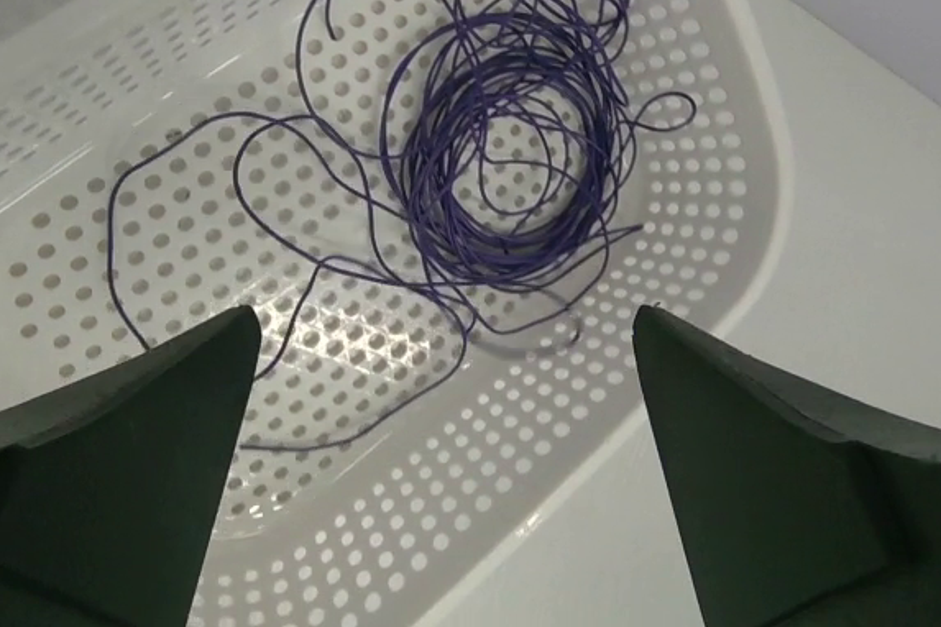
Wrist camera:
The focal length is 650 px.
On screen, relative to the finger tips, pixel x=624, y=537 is lower.
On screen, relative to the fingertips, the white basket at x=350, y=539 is lower.
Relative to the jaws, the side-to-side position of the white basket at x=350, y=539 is 43 millimetres to the left.
